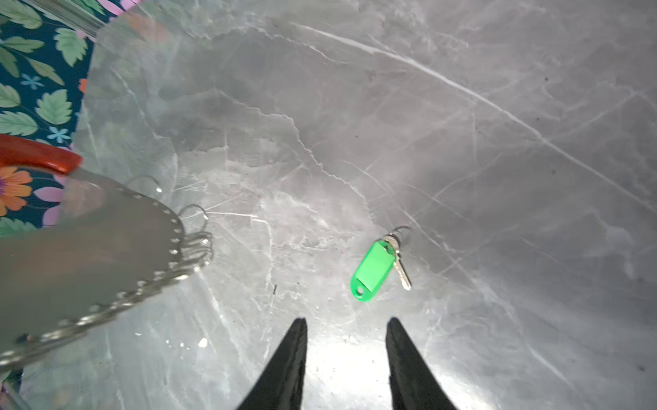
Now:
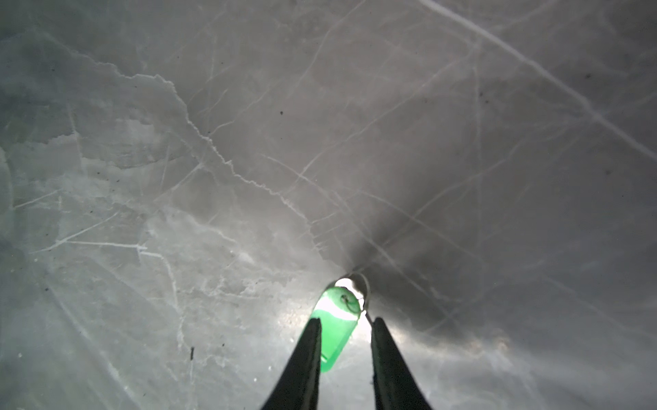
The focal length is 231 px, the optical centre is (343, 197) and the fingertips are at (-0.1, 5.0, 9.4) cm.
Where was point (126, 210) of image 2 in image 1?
[248, 192]
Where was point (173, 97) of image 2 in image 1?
[291, 126]
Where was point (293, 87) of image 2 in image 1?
[365, 122]
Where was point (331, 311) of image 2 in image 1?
[376, 256]
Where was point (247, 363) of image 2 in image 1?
[313, 297]
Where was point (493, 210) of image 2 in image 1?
[484, 194]
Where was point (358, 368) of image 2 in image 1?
[392, 300]
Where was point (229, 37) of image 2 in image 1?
[330, 95]
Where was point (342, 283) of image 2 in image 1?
[385, 238]
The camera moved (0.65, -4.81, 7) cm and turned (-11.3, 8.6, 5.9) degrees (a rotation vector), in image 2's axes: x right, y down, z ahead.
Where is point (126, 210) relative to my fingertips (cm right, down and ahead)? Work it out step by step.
Same point in image 1: (248, 192)
Lens distortion: small
With the camera's turn undone = (248, 192) rotated by (11.3, -8.6, -5.9) degrees = (199, 156)
Disparity in x = 199 - 126 = 73 px
Pixels from centre = 199 - 343 = -144 px
Depth = (focal length * move right - pixels from centre * move ahead) / disparity = (231 * 0.65 - (-144) * 7) / 73 = (150.15 - (-1008)) / 73 = 1158.15 / 73 = 15.9 cm
Right of the camera: about -15.1 cm
Down from the camera: about 0.8 cm
From the fingertips = (right, down, depth) - fingertips = (-15.1, 0.8, 15.9) - (-0.1, 5.0, 9.4) = (-15.0, -4.2, 6.5) cm
Between the fingers? no
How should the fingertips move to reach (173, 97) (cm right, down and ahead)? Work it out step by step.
Same point in image 1: (291, 126)
Lens distortion: small
With the camera's turn undone = (291, 126) rotated by (11.3, -8.6, -5.9) degrees = (236, 76)
Disparity in x = 236 - 173 = 63 px
Pixels from centre = 236 - 343 = -107 px
Depth = (focal length * move right - pixels from centre * move ahead) / disparity = (231 * 0.65 - (-107) * 7) / 63 = (150.15 - (-749)) / 63 = 899.15 / 63 = 14.3 cm
Right of the camera: about -10.7 cm
Down from the camera: about -5.9 cm
From the fingertips = (right, down, depth) - fingertips = (-10.7, -5.9, 14.3) - (-0.1, 5.0, 9.4) = (-10.6, -10.9, 4.9) cm
Between the fingers? no
